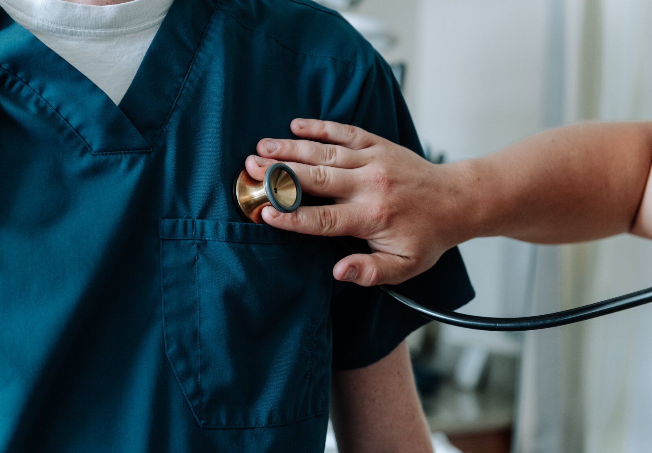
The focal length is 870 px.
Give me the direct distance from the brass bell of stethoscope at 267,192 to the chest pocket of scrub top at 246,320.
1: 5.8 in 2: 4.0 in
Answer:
2: 4.0 in
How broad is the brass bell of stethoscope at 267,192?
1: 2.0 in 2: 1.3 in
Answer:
1: 2.0 in
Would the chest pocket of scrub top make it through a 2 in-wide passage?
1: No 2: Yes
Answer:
1: No
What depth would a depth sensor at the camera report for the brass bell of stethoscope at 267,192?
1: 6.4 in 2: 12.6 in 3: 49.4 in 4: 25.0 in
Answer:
4: 25.0 in
